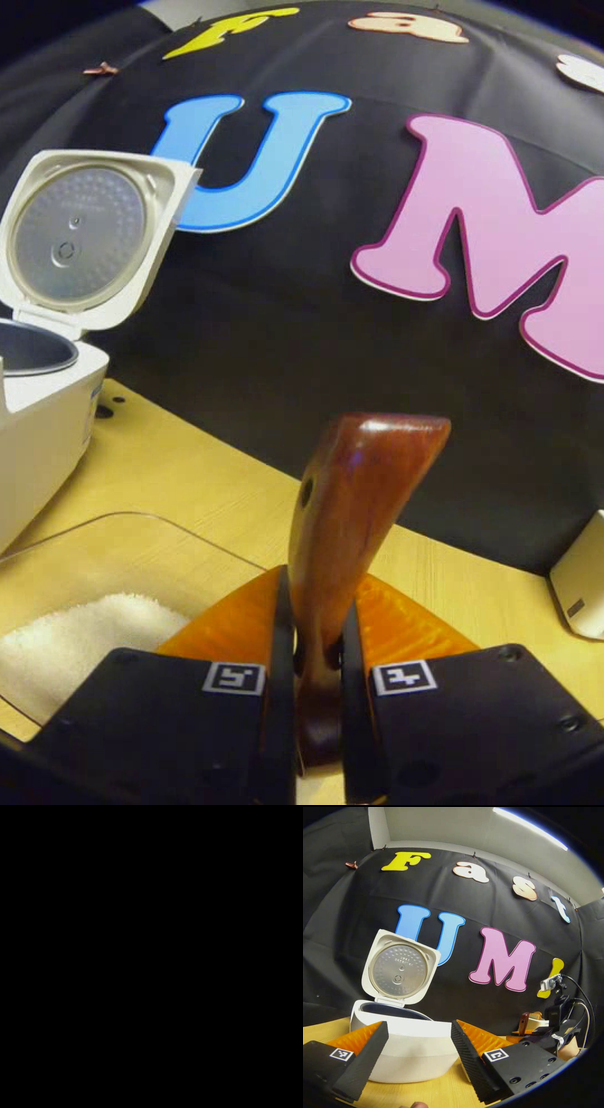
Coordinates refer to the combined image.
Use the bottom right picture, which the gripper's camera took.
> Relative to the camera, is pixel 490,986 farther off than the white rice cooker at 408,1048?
yes
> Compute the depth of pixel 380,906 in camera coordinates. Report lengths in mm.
Roughly 607 mm.
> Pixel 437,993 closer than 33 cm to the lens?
no
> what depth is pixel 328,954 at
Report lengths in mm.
Roughly 480 mm from the viewpoint.
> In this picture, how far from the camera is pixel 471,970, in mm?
640 mm from the camera.
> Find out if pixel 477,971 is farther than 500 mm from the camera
yes
